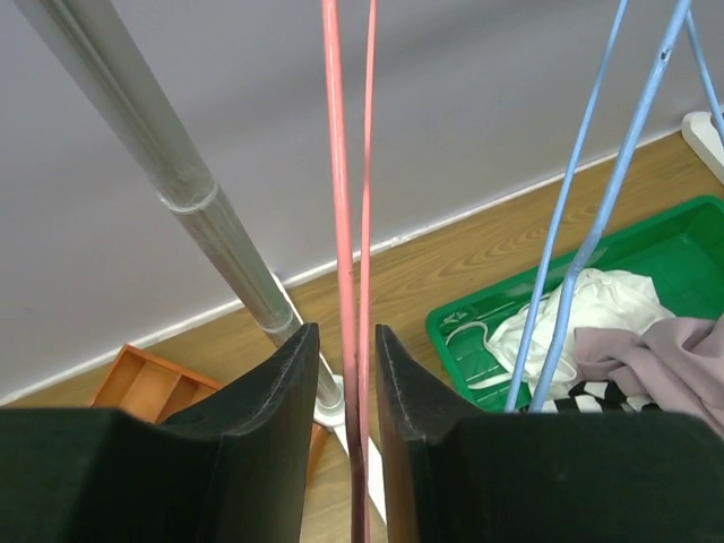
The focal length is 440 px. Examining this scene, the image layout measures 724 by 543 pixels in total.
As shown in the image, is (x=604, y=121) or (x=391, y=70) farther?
(x=604, y=121)

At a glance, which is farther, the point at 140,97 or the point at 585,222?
the point at 585,222

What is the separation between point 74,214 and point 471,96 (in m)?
0.39

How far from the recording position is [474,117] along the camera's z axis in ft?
1.56

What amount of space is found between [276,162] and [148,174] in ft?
0.92

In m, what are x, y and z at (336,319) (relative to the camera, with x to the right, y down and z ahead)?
(-0.036, 0.053, 0.556)

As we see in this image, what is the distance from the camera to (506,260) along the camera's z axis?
56.6 centimetres

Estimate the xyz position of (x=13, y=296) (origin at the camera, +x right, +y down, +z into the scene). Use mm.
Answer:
(-354, 20, 441)

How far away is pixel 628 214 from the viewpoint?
0.57 m

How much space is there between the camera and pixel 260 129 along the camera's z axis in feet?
1.28

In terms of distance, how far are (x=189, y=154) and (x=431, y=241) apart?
0.46 m

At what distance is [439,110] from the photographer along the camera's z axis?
0.45 metres

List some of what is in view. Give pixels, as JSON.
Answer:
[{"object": "hanger", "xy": [345, 226]}]

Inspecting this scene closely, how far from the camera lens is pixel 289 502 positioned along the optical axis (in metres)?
0.09

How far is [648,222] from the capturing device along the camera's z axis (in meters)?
0.50

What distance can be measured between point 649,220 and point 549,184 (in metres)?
0.14

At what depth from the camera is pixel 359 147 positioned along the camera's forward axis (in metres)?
0.45

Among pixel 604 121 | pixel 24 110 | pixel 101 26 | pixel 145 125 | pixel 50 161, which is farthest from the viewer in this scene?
pixel 604 121
